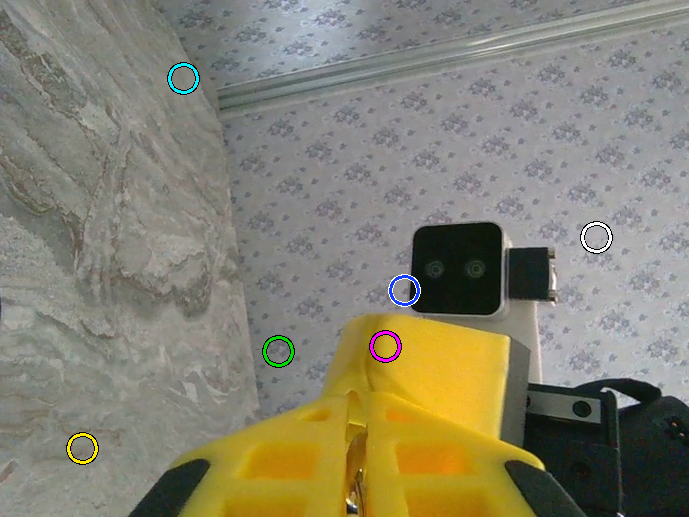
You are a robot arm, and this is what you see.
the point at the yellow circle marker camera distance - 0.298 m
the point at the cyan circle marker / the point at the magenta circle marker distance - 0.646 m
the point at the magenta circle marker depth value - 0.095 m
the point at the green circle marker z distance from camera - 0.760 m
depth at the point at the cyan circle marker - 0.617 m
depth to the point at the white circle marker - 0.744 m
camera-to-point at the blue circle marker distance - 0.759 m
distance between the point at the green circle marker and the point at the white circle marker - 0.603 m
